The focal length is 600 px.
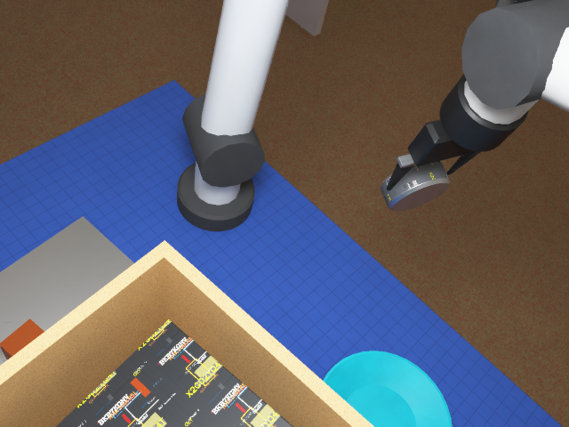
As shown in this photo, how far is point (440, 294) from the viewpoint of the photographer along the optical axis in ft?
6.398

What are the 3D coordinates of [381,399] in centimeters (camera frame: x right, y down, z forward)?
(11.7, 22.4, 71.8)

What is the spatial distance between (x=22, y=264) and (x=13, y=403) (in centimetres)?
29.7

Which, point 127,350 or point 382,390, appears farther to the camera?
point 382,390

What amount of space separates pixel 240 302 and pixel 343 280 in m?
0.146

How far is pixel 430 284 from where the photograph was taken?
1.966 m

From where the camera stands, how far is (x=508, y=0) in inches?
28.46

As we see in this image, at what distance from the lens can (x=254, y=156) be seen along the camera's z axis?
0.725 m

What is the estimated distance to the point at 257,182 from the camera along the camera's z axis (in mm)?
887

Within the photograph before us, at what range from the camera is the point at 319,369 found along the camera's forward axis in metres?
0.732

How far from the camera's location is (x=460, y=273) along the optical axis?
2.013 m

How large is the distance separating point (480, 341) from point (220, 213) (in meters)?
1.342

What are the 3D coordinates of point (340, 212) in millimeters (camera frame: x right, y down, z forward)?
(193, -5, 2078)

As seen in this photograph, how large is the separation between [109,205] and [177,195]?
93 mm

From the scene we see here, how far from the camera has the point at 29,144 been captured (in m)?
2.018

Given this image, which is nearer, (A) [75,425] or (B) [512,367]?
(A) [75,425]

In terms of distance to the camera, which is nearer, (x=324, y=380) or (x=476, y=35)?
(x=476, y=35)

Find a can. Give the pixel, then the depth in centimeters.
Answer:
(416, 187), 72.9 centimeters
